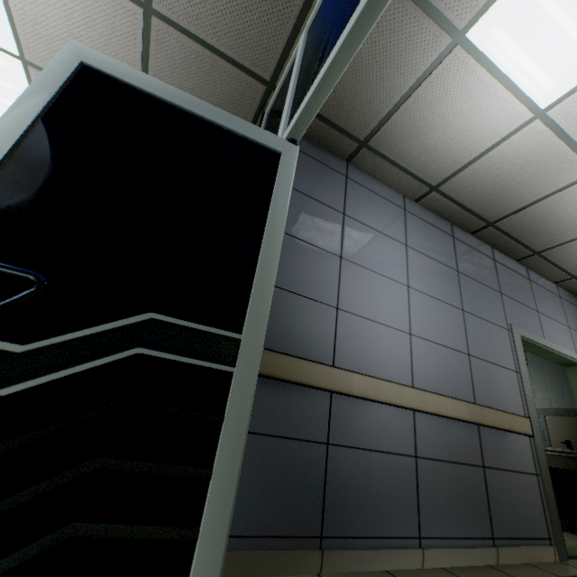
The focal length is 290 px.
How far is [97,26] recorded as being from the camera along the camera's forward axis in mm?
2256

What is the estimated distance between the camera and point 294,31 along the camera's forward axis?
83.4 inches

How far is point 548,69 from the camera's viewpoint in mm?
2100

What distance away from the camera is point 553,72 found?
2.11 meters

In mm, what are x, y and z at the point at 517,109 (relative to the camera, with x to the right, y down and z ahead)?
(1880, -1466, 2363)

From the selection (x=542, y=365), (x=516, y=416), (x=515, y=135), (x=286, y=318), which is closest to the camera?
(x=286, y=318)

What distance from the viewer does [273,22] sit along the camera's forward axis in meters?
2.08

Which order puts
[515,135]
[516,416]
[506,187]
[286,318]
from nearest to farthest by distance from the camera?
[286,318], [515,135], [516,416], [506,187]

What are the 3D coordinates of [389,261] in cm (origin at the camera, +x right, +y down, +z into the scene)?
(99, -27, 283)

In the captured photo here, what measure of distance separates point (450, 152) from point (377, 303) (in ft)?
5.42

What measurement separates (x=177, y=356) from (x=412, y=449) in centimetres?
211

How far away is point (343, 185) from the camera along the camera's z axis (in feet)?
9.48

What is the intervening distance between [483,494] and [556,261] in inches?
133

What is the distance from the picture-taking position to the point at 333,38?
51.9 inches

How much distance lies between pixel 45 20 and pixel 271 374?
10.6 ft

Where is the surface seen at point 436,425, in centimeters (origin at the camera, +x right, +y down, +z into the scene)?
(124, 114, 241)

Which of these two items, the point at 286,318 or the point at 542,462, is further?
the point at 542,462

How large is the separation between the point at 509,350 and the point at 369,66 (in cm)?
327

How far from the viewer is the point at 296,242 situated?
2.36 meters

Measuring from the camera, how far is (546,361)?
16.5 ft

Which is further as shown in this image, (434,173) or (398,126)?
(434,173)

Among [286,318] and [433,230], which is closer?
[286,318]

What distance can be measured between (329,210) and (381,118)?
92 centimetres
